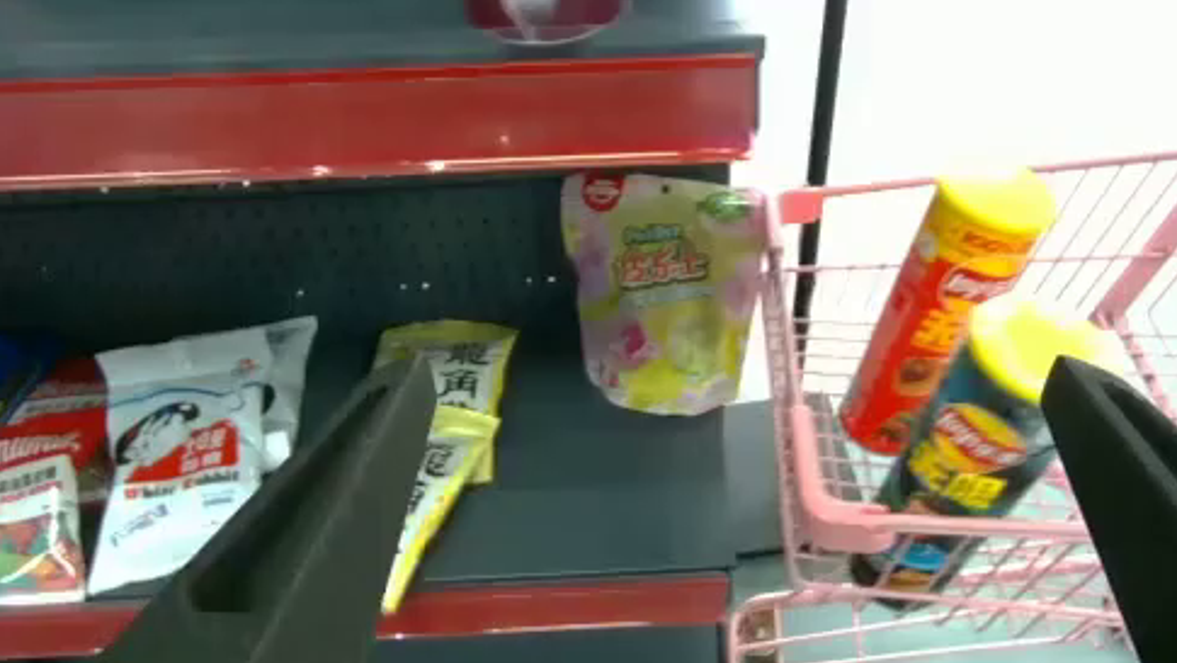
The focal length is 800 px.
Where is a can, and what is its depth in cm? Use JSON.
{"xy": [986, 222], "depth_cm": 44.8}
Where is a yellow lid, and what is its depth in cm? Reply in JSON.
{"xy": [1025, 331], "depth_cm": 37.2}
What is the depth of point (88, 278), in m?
0.764
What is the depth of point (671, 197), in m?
0.671
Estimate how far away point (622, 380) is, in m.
0.738
